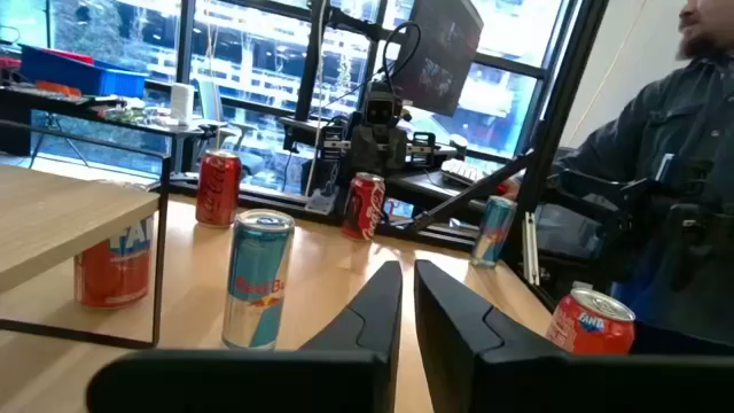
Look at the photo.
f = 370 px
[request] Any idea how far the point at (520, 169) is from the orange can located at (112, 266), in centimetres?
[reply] ~68.7 cm
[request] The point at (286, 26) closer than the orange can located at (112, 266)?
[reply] no
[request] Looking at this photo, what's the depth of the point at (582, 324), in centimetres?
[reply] That's 32.6 cm.
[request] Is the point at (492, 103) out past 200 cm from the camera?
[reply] yes
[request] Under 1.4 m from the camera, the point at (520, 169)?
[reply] yes
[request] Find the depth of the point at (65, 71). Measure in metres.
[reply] About 2.067 m from the camera.
